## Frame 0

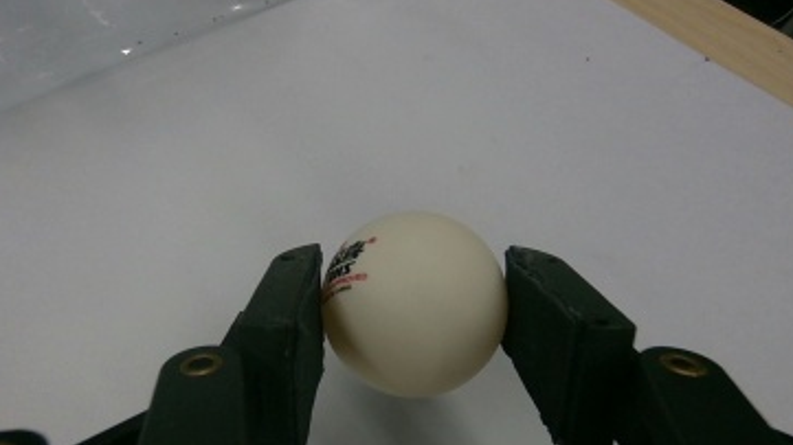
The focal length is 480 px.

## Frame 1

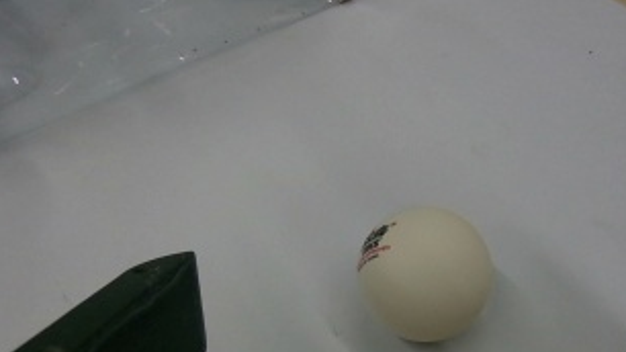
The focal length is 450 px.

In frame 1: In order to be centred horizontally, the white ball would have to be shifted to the left.
